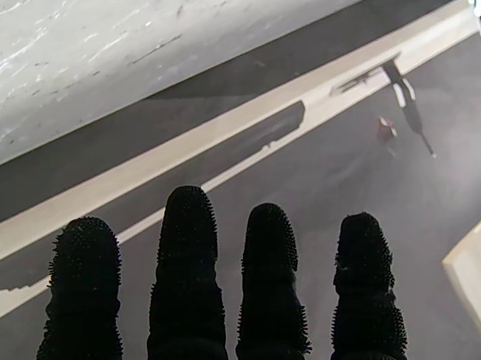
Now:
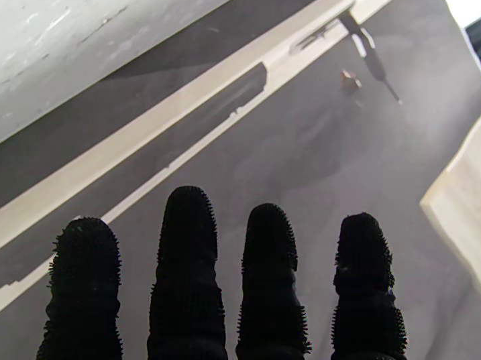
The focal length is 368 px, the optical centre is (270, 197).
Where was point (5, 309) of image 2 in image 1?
[12, 312]
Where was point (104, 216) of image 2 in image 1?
[123, 232]
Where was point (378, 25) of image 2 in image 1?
[420, 78]
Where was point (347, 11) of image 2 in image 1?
[391, 61]
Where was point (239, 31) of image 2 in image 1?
[283, 68]
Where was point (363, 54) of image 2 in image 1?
[402, 104]
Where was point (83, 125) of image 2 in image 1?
[119, 140]
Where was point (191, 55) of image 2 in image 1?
[233, 85]
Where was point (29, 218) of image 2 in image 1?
[51, 224]
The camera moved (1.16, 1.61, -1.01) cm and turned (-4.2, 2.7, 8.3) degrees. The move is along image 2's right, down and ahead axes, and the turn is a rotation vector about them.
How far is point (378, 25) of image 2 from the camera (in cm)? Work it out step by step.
In image 1: (420, 78)
Lens distortion: small
Without the rotation = (420, 78) rotated by (4.2, -2.7, -8.3) degrees = (383, 30)
Parallax in x = 383 - 378 = 5 px, too small to triangulate
Estimated depth ~ 89.7 cm
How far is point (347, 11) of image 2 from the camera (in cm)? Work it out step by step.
In image 1: (391, 61)
Lens distortion: small
Without the rotation = (391, 61) rotated by (4.2, -2.7, -8.3) degrees = (353, 16)
Parallax in x = 353 - 347 = 6 px, too small to triangulate
Estimated depth ~ 85.6 cm
